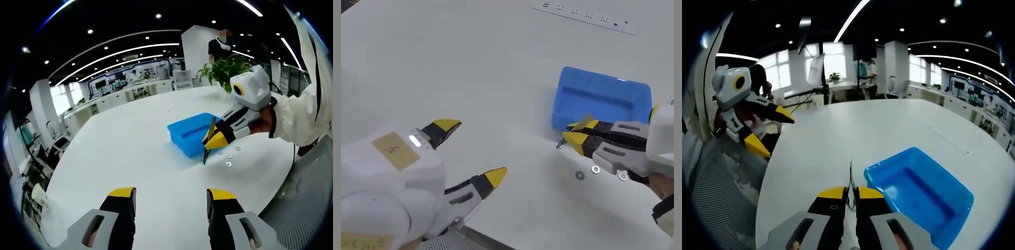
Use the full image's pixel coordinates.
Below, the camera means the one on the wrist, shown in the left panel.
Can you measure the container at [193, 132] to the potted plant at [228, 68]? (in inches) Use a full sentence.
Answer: The distance separating the container at [193, 132] and the potted plant at [228, 68] is roughly 19.5 inches.
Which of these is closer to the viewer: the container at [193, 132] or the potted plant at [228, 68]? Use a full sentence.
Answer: Of the two, the container at [193, 132] and the potted plant at [228, 68], the one nearest the camera is the container.
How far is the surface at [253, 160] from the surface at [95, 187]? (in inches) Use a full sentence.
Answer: As the crow flies, the surface at [253, 160] to the surface at [95, 187] is 17.2 inches.
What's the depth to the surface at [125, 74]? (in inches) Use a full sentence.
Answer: In this image, the depth of the surface at [125, 74] is roughly 176.2 inches.
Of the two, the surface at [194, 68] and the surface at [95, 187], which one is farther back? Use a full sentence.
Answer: Between the surface at [194, 68] and the surface at [95, 187], the one lying at greater depth is the surface at [194, 68].
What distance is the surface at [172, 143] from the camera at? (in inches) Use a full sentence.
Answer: The camera sees the surface at [172, 143] at a depth of 13.8 inches.
